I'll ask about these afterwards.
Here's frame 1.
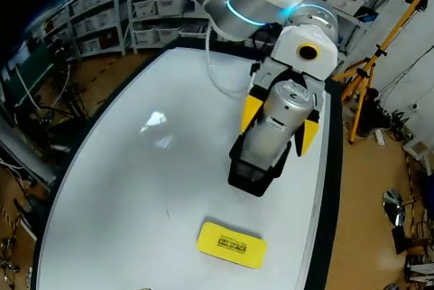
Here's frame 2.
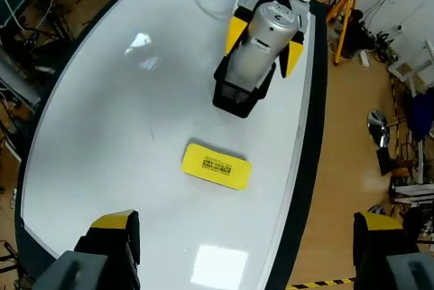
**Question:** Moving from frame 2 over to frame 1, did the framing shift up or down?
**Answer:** up

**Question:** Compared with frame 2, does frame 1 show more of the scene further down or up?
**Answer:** up

